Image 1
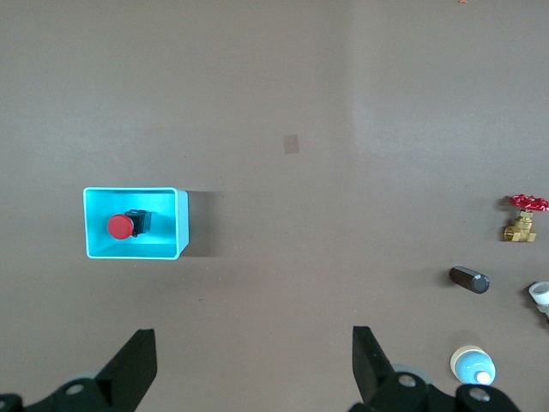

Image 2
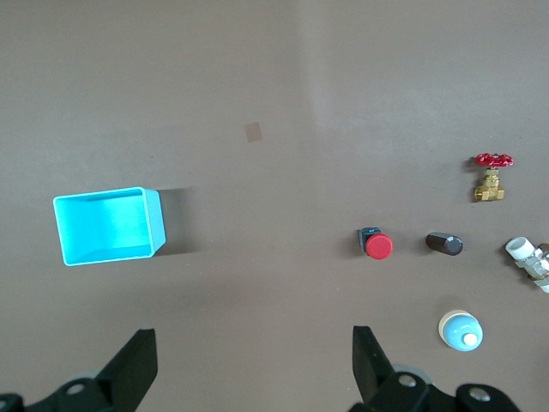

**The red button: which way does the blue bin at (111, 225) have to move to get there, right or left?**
Right

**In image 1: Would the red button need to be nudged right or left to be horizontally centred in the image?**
Right

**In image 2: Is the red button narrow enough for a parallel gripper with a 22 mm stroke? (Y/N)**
N

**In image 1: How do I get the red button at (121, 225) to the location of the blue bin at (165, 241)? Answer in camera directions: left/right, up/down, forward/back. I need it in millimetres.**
Right by 39 mm / down by 30 mm / forward by 78 mm

